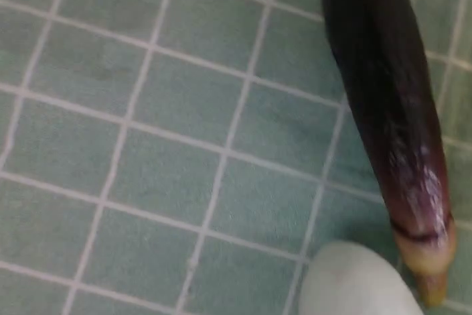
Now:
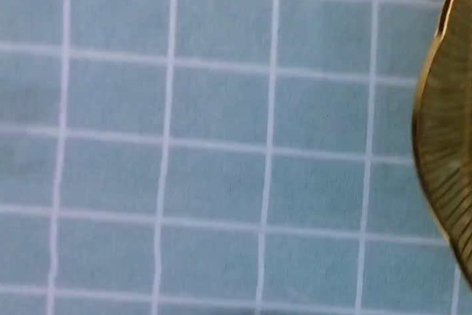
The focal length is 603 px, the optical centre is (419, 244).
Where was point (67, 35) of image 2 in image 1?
out of view
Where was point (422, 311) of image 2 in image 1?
[451, 300]
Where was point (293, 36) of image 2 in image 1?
hidden
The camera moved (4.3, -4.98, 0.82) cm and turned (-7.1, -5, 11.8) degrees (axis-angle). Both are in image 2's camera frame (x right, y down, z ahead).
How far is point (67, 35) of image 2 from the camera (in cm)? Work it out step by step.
Match in image 1: out of view, so can't triangulate
Depth ≈ 28.5 cm
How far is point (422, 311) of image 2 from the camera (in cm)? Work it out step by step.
Match in image 1: (451, 300)
Lens distortion: small
Corrected for the turn = (451, 300) rotated by (7.1, 5, -11.8) degrees = (507, 213)
Shift in y = 213 - 311 = -98 px
Pixels from centre = 213 - 244 = -31 px
Depth = (focal length · move down - pixels from centre · move ahead) / shift = (603 · (-4.98) - (-31) · 0.82) / (-98) = (-3002.94 - (-25.42)) / (-98) = -2977.52 / (-98) = 30.4 cm
